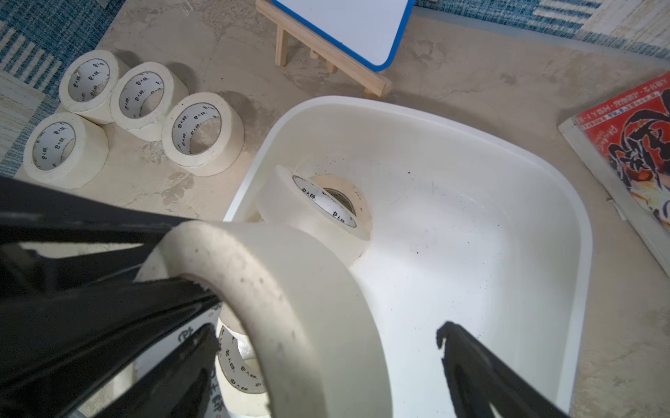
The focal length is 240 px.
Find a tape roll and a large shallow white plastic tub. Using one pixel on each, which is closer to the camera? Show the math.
Tape roll: pixel (89, 80), depth ≈ 44.3 cm
Large shallow white plastic tub: pixel (478, 254), depth ≈ 29.7 cm
Depths: 29.7 < 44.3
Answer: large shallow white plastic tub
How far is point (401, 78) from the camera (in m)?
0.368
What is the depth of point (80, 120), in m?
0.393
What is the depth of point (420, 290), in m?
0.298
